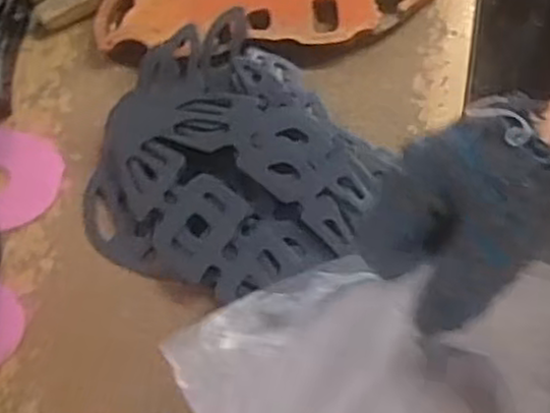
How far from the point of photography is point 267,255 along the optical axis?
53.6 cm

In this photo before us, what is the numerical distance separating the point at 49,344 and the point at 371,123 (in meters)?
0.281

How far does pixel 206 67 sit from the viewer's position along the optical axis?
0.594 metres

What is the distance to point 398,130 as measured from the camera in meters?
0.579

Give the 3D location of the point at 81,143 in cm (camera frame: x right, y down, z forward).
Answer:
(-14.2, -4.9, 60.4)

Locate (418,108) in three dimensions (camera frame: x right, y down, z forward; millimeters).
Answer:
(112, -77, 575)

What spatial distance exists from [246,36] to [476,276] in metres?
0.353

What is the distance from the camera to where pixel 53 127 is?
612 mm

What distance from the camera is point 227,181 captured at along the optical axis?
0.561m

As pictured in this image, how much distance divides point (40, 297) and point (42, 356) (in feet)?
0.135

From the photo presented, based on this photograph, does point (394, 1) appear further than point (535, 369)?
Yes

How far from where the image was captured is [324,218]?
535 mm

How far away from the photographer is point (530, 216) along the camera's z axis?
28.2 centimetres

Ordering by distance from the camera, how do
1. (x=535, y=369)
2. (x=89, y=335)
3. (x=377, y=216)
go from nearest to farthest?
(x=377, y=216) → (x=535, y=369) → (x=89, y=335)

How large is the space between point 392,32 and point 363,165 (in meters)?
0.121

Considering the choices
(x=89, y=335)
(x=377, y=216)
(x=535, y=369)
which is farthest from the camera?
(x=89, y=335)

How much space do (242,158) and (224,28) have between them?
4.44 inches

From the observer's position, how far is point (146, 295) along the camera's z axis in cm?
58.3

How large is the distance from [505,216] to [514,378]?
0.526 feet

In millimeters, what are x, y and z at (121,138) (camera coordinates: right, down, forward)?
(-109, -51, 577)

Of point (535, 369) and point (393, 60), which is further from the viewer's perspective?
point (393, 60)

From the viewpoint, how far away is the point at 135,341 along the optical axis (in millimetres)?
578
